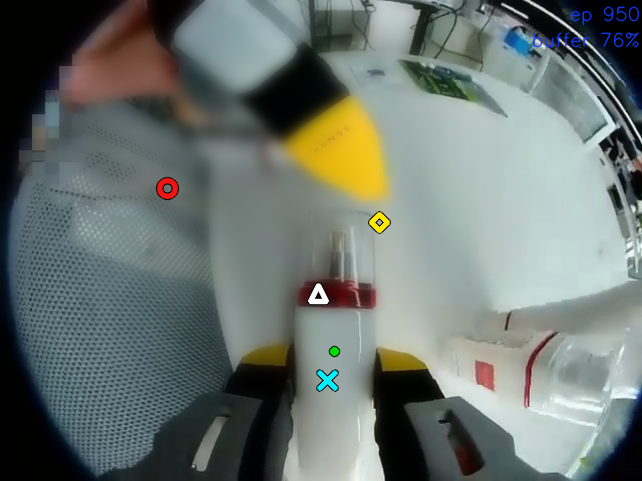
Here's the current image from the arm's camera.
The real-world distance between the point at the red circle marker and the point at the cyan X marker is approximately 176 mm.
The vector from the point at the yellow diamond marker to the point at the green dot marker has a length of 89 mm.
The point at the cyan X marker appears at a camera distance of 82 mm.
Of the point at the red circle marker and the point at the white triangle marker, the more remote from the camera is the point at the red circle marker.
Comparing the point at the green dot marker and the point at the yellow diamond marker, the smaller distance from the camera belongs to the point at the green dot marker.
